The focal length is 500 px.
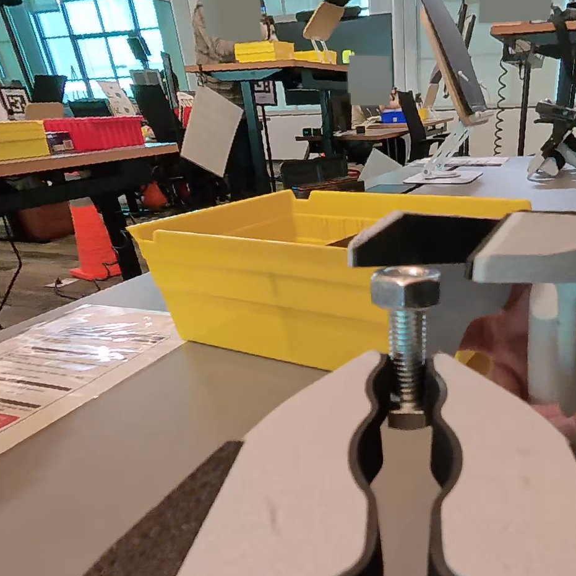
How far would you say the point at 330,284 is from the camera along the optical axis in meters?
0.356

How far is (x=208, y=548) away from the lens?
7.1 centimetres

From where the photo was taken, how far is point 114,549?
7.4 centimetres

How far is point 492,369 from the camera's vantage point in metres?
0.208

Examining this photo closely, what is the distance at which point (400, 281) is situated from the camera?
11.5 centimetres

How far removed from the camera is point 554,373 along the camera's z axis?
13.7cm
